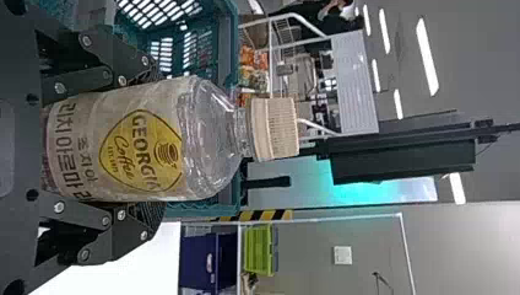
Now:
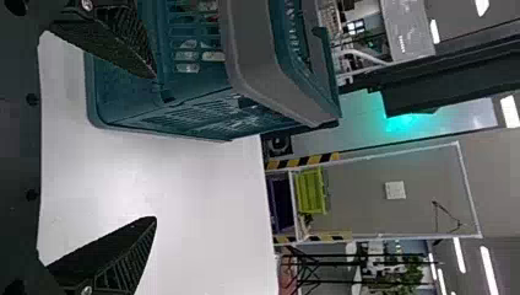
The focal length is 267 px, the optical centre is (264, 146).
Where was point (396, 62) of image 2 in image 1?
[344, 134]
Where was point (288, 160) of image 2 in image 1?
[242, 212]
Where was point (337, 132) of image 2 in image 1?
[291, 191]
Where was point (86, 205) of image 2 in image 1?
out of view
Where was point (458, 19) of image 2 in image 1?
[414, 94]
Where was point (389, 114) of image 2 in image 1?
[335, 182]
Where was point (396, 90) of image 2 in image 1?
[343, 160]
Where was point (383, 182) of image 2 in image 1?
[332, 245]
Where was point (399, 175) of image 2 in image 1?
[346, 239]
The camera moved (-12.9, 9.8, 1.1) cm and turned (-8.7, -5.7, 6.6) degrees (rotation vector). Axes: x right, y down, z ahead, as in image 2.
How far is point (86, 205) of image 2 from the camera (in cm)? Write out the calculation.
Match in image 1: out of view, so can't triangulate
Depth by eye ≈ 28.2 cm
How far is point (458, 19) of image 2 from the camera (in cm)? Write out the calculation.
Match in image 1: (414, 94)
Lens distortion: small
Corrected for the turn = (414, 94) rotated by (8.7, 5.7, -6.6) degrees = (449, 24)
Shift in x = 449 - 458 = -9 px, too small to triangulate
Depth by eye ≈ 436.0 cm
